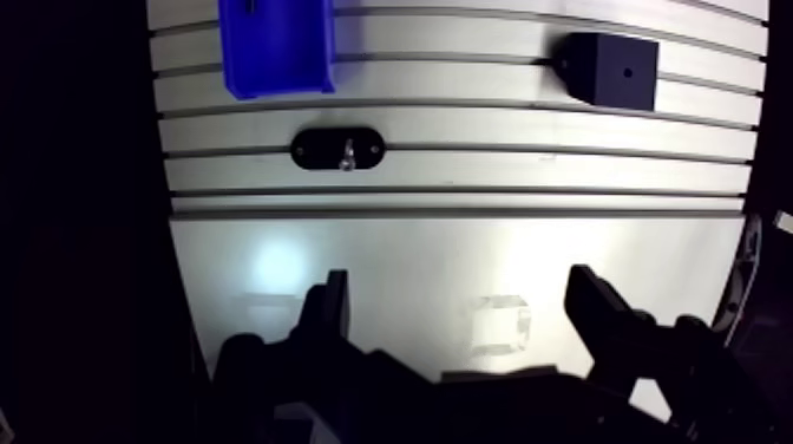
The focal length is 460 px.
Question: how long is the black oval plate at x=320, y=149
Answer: 4.2 in

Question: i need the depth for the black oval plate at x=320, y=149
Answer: 19.0 in

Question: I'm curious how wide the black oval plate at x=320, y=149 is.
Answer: 1.8 in

